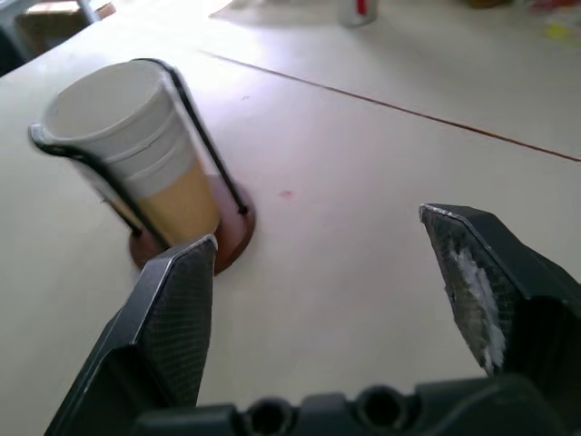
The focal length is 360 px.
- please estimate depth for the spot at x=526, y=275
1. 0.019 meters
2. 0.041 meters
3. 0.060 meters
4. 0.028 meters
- 3.
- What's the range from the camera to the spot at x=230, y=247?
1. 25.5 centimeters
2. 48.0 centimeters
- 1.
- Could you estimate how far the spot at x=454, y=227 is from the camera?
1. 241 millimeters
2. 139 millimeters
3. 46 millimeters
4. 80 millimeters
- 4.
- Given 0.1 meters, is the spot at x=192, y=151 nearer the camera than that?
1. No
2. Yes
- 1.
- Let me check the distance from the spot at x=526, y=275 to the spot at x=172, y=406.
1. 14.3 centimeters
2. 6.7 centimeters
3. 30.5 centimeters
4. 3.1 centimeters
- 2.
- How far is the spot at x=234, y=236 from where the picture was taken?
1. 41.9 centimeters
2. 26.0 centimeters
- 2.
